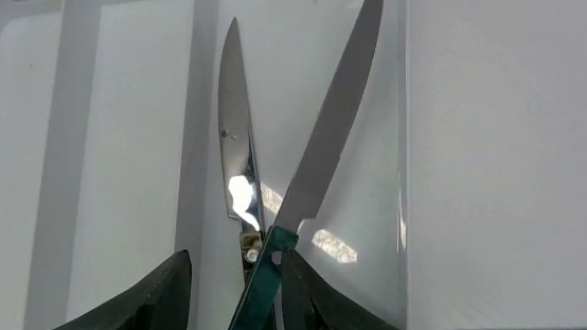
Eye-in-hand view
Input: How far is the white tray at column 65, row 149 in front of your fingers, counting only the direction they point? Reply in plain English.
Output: Roughly 9.6 centimetres ahead of the tips.
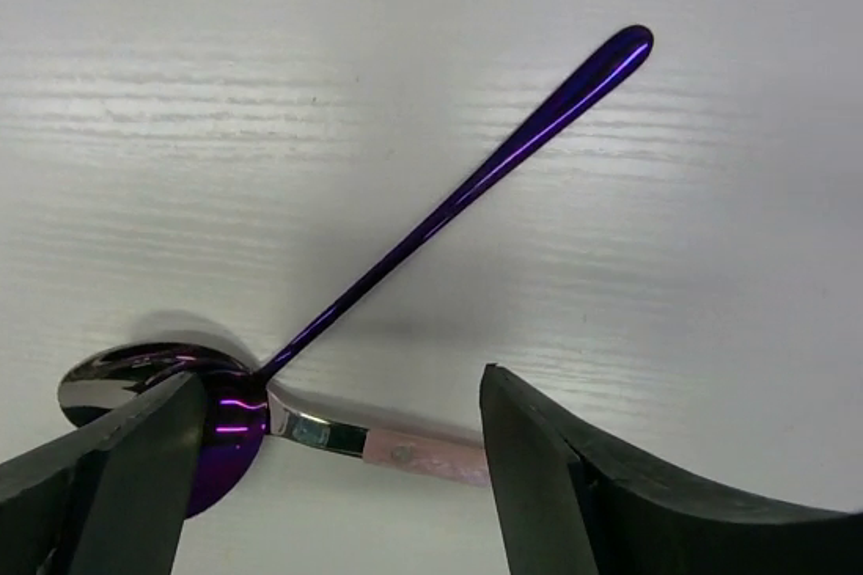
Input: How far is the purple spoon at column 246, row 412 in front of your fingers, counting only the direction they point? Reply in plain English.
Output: Roughly 2.1 centimetres ahead of the tips.
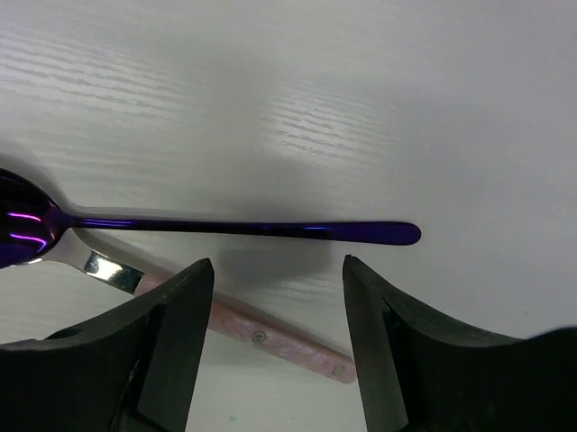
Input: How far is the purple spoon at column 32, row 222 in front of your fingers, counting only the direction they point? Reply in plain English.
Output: Roughly 0.8 centimetres ahead of the tips.
